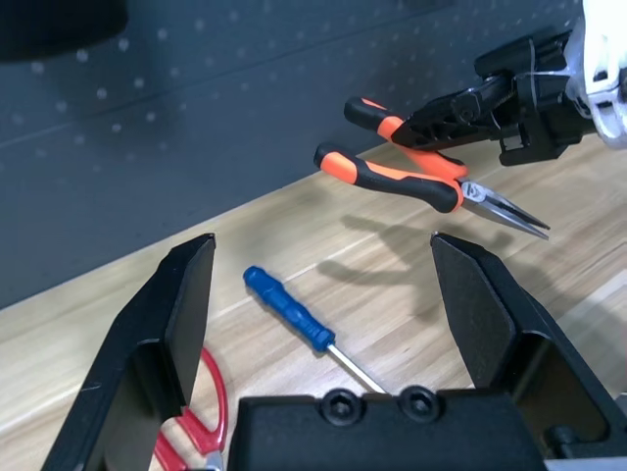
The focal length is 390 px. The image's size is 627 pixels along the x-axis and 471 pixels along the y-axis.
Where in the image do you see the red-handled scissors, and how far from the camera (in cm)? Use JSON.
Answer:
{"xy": [191, 432], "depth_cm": 23.9}

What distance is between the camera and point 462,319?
0.11m

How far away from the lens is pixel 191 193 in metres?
0.33

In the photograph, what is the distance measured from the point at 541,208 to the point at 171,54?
13.76 inches

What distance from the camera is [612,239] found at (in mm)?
348

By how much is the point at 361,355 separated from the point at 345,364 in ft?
0.05

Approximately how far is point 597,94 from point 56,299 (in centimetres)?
37.8

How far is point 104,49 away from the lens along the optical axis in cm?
22.6

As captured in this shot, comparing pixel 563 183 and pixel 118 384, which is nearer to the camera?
pixel 118 384

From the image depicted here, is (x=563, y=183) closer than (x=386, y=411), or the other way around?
(x=386, y=411)

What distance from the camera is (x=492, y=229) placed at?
1.162 ft

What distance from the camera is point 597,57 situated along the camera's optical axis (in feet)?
0.54

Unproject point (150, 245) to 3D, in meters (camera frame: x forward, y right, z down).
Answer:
(0.342, -0.143, 0.006)

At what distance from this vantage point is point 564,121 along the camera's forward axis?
0.627 ft

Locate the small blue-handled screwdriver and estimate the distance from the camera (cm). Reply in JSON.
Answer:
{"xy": [289, 309], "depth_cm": 28.2}

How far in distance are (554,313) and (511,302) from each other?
0.26m

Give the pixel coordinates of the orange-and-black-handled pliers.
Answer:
[423, 164]

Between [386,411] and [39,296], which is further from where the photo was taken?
[39,296]

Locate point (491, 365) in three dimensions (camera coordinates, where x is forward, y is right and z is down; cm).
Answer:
(9.2, 4.3, 3.0)

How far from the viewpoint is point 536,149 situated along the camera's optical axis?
20.8 cm
